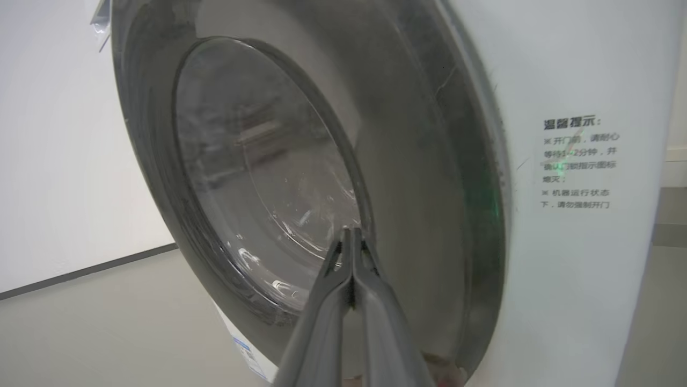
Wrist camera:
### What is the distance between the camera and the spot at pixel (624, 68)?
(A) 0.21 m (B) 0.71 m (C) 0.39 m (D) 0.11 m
(D)

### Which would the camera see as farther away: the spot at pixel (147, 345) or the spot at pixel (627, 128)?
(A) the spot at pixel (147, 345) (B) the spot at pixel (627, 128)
(A)

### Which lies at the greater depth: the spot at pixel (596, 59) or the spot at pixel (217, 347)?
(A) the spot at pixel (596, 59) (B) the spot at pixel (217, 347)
(B)

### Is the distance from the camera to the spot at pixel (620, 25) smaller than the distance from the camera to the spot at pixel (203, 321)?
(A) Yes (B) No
(A)

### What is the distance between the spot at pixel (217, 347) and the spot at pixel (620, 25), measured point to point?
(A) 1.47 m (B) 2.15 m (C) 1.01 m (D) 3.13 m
(C)

